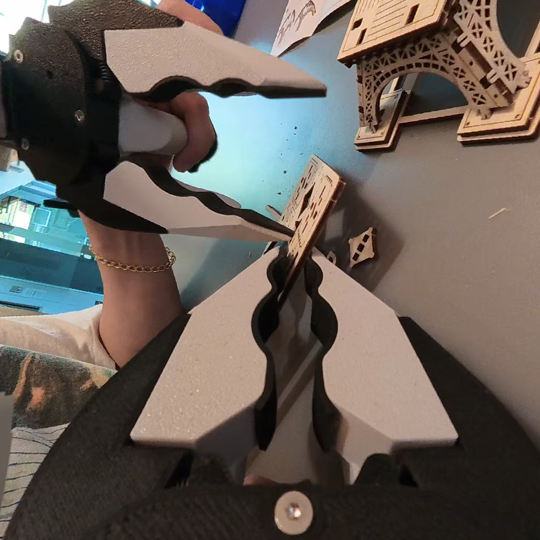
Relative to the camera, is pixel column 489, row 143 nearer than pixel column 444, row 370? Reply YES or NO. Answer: NO
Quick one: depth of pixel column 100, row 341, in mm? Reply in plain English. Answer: About 362 millimeters.
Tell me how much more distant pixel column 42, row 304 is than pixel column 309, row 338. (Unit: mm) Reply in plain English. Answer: Around 4316 millimeters deeper.
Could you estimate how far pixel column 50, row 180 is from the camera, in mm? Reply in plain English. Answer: Depth: 190 millimeters.
